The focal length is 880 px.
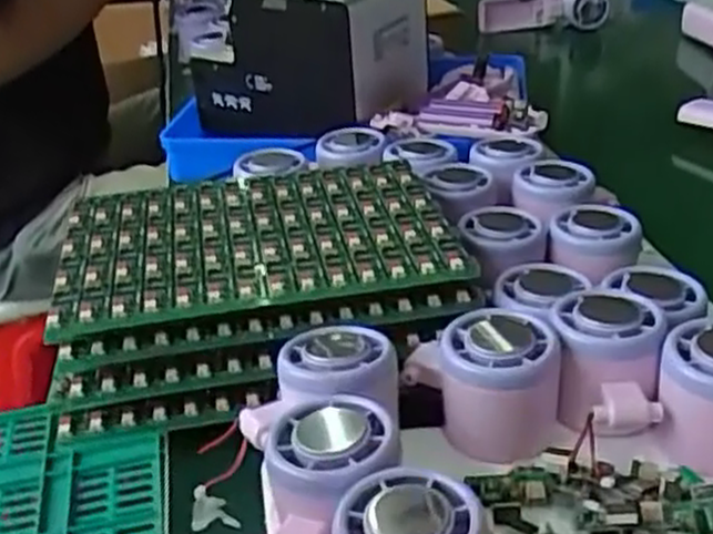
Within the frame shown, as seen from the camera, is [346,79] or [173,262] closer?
[173,262]

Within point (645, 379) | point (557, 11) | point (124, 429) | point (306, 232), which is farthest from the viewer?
point (557, 11)

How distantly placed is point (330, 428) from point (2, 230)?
0.755 meters

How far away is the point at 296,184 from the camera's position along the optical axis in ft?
1.838

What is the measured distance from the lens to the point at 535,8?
1.143 meters

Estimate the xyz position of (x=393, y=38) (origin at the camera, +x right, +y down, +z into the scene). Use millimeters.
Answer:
(32, -199, 764)

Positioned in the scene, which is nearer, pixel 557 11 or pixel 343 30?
pixel 343 30

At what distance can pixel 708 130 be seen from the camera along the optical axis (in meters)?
0.771

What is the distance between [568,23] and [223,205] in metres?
0.727

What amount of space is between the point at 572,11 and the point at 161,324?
33.03 inches

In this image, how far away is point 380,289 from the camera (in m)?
0.457

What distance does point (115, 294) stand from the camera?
1.501ft

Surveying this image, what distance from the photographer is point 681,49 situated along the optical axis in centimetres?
108.8

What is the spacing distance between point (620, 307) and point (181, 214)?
10.24 inches

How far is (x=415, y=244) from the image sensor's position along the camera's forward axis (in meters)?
0.485

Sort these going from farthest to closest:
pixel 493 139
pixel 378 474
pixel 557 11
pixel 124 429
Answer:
pixel 557 11 → pixel 493 139 → pixel 124 429 → pixel 378 474

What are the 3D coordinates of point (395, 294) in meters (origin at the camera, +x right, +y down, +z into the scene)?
(0.020, 0.014, 0.462)

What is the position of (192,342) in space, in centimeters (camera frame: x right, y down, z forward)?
(-8.4, 3.9, 44.9)

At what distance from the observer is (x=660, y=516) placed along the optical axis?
367mm

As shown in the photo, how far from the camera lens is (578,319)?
423 mm

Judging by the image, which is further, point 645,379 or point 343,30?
point 343,30

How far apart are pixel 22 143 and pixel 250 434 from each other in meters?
0.740

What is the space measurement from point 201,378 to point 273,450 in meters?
0.107
